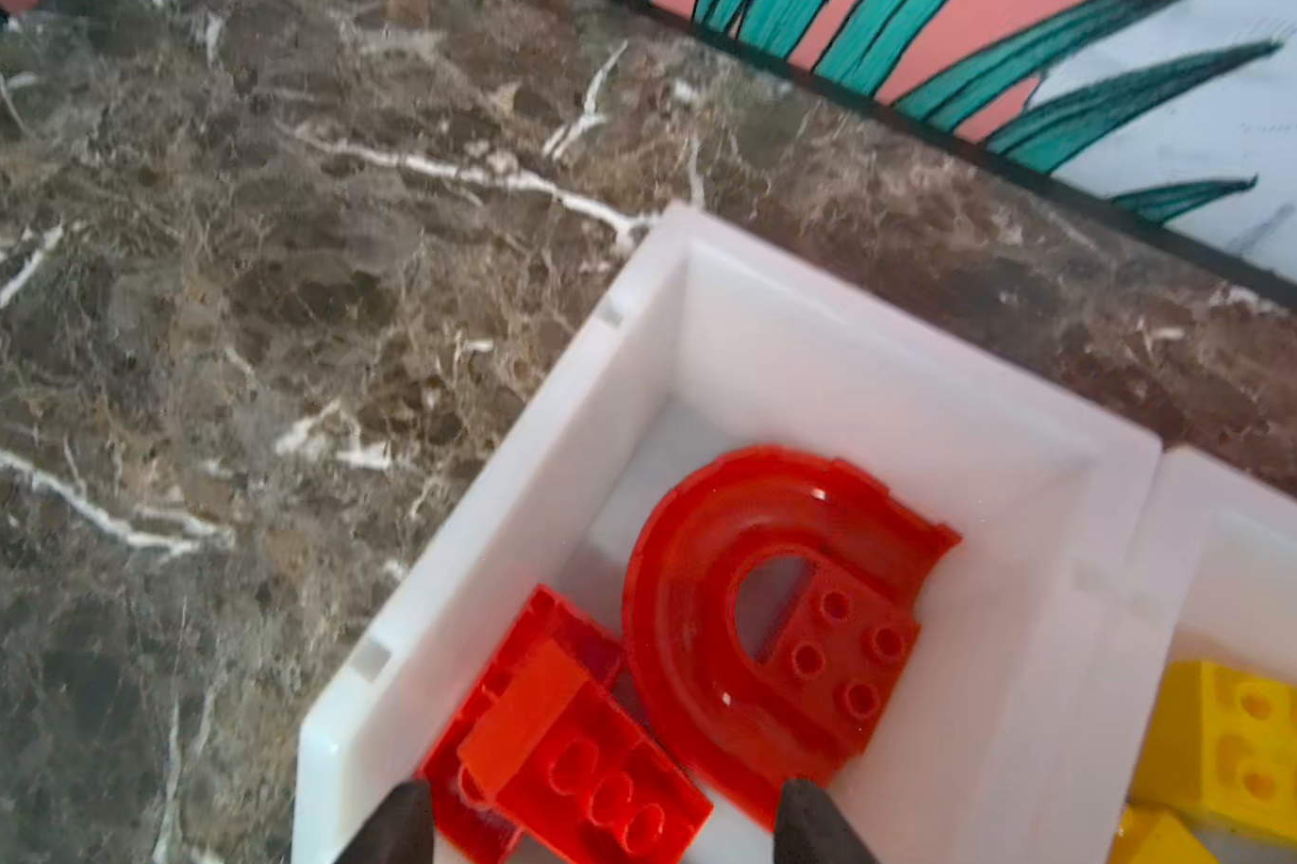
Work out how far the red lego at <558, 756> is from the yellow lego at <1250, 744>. 16 cm
